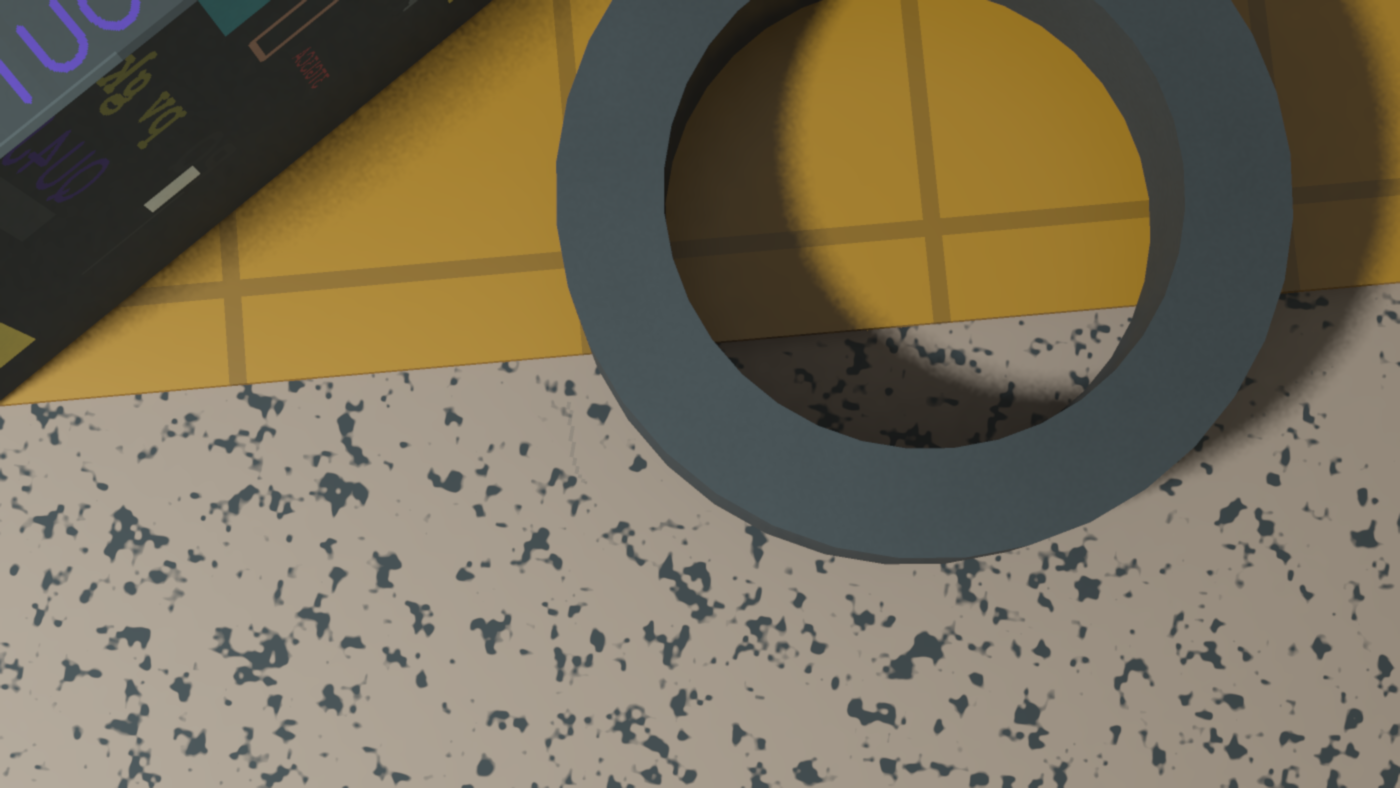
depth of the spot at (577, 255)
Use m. Depth: 0.313 meters.
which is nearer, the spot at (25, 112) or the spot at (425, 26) The spot at (25, 112) is closer to the camera.
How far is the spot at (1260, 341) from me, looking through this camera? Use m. About 0.312 meters from the camera.
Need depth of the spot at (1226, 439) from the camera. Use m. Roughly 0.336 meters.
